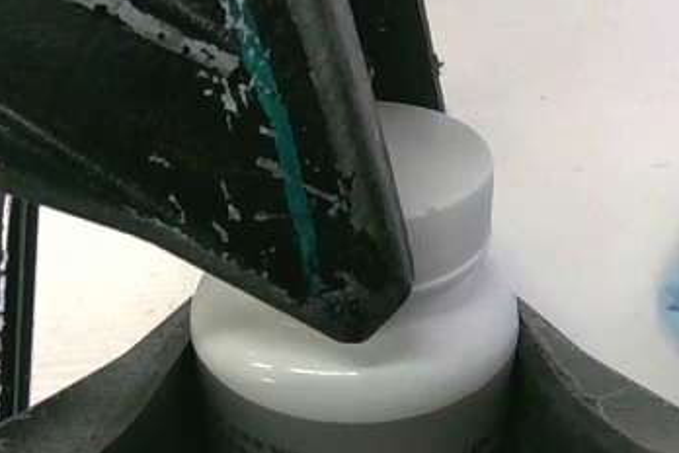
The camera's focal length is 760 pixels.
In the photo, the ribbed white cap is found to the right of the gripper.
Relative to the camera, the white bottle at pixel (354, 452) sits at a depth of 9.9 centimetres.
